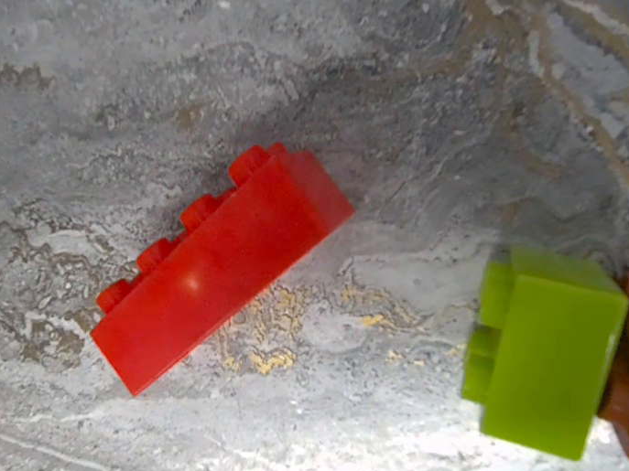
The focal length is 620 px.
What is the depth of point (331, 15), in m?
0.148
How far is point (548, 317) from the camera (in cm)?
11.6
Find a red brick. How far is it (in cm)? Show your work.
Location: (219, 266)
Endpoints: (183, 228), (248, 304)
Span in the image = √((248 - 183)² + (304 - 228)²) = 100 px
Physical span ≈ 2.2 cm
Distance from the camera = focal length × physical span / span in the image = 620 × 2.2 / 100 = 13.6 cm
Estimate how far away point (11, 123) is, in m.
0.185
